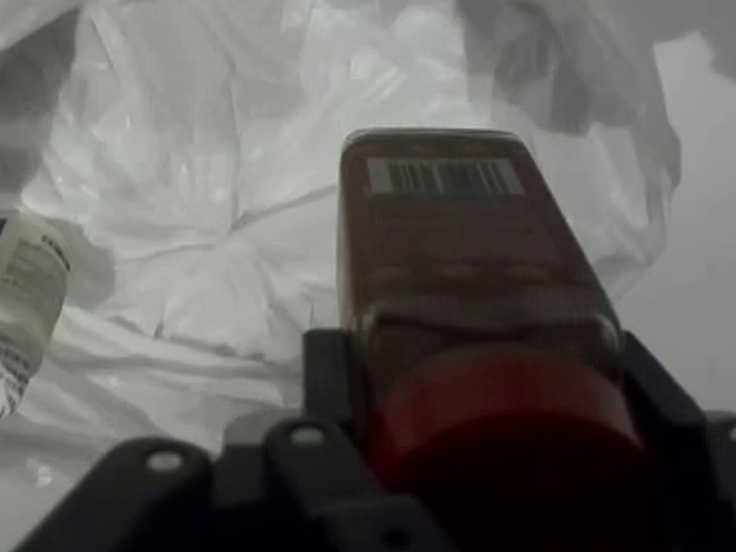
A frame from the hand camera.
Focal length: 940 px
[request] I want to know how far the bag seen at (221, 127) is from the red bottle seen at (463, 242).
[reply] 20.3 cm
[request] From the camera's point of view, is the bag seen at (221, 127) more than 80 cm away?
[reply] no
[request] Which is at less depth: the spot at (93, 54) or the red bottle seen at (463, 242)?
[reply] the red bottle seen at (463, 242)
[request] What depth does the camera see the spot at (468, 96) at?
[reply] 34.3 cm
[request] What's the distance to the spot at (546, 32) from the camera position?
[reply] 32.2 cm
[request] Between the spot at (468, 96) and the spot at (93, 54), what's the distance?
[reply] 13.6 cm
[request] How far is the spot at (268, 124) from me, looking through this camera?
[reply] 35.9 cm
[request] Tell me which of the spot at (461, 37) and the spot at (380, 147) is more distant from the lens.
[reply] the spot at (461, 37)
